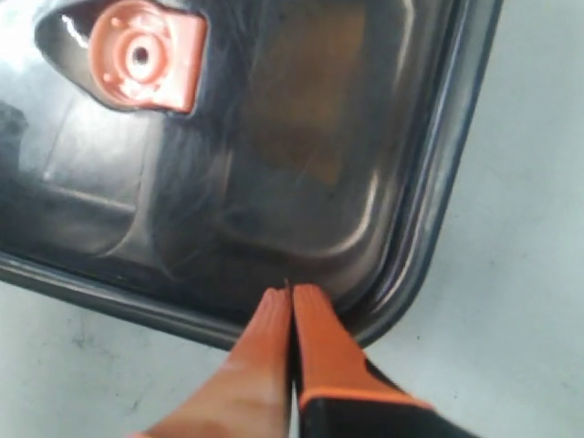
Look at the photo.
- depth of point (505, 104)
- around 6.9 in
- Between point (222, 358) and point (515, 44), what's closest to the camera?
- point (515, 44)
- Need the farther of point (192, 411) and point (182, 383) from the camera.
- point (182, 383)
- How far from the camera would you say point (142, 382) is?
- around 8.3 in
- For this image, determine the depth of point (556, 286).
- around 6.9 in
